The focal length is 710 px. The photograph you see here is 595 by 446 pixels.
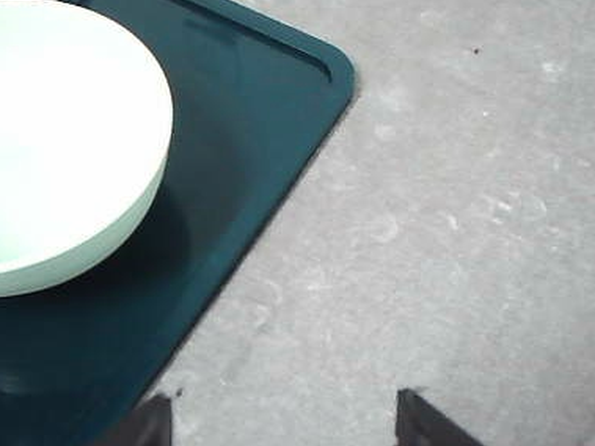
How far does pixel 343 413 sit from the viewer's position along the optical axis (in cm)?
27.9

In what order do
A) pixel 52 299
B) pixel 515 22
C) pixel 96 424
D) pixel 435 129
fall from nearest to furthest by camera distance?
pixel 96 424 < pixel 52 299 < pixel 435 129 < pixel 515 22

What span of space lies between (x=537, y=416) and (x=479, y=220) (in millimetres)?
93

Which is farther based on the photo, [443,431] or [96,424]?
[96,424]

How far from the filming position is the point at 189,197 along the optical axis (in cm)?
32.5

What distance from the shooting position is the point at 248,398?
0.280 meters

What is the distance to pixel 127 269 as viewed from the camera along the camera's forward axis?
0.303 m

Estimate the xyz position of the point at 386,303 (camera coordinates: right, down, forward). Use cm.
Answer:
(3.9, 3.5, 30.5)

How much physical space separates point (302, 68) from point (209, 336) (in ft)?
0.506

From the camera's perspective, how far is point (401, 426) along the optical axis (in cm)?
11.7

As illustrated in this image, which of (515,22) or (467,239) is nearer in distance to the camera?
(467,239)

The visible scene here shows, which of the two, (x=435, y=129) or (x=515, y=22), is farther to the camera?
(x=515, y=22)

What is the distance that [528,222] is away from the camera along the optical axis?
0.332 metres

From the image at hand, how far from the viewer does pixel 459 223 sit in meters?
0.330

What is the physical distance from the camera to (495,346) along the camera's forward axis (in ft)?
0.977

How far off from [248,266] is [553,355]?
0.439 feet

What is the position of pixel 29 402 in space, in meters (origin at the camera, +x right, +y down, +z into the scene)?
(-0.103, 0.069, 0.270)

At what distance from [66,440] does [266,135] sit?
165 mm

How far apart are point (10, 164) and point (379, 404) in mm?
194

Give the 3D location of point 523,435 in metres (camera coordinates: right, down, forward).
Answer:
(0.089, 0.083, 0.279)

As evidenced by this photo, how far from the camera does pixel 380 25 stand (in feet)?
1.300

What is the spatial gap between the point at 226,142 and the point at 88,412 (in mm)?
142

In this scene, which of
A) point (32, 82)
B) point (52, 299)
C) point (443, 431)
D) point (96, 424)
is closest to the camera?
point (443, 431)
